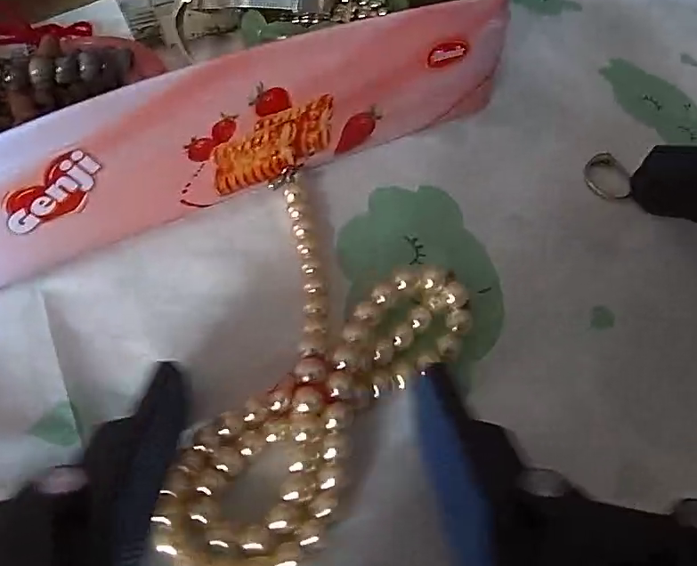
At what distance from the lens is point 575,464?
0.117m

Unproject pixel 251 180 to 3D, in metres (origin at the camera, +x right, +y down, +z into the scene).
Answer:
(-0.028, -0.030, 0.156)

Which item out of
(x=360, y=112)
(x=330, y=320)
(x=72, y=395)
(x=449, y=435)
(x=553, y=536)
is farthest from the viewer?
(x=360, y=112)

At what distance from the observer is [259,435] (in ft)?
0.371

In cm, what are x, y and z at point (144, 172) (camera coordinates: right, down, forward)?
(-5.2, -2.8, 13.2)

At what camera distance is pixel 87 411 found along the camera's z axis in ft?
0.374

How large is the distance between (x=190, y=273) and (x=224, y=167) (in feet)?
0.101

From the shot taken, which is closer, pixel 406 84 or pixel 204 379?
pixel 204 379

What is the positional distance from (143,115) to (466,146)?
0.106 meters

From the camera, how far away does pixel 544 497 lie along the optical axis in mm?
77

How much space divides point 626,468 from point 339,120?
0.406ft

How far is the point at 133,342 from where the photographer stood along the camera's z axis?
0.128 metres

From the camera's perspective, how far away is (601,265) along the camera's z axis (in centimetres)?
15.3

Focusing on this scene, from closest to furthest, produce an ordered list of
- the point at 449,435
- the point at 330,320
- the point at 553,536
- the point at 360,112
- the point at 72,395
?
the point at 553,536
the point at 449,435
the point at 72,395
the point at 330,320
the point at 360,112

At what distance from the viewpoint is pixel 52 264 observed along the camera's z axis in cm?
13.7

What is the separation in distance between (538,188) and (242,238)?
9.5 cm

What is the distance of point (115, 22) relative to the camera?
20.8 centimetres

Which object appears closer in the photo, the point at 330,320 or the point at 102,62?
the point at 330,320

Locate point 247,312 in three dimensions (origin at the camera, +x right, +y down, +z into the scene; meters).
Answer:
(-0.025, 0.008, 0.136)

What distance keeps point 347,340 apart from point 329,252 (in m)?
0.030

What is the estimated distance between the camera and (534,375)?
5.15 inches

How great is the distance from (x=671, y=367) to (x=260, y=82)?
0.444ft

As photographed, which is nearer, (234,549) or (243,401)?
(234,549)
